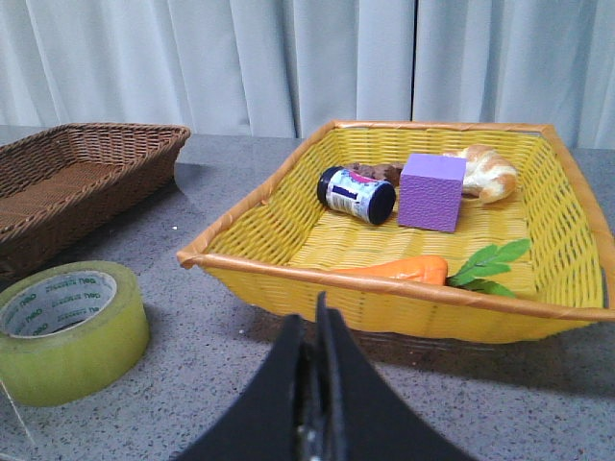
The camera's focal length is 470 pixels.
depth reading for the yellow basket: 17.5 in
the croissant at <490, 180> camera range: 20.3 in
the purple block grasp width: 2.3 in
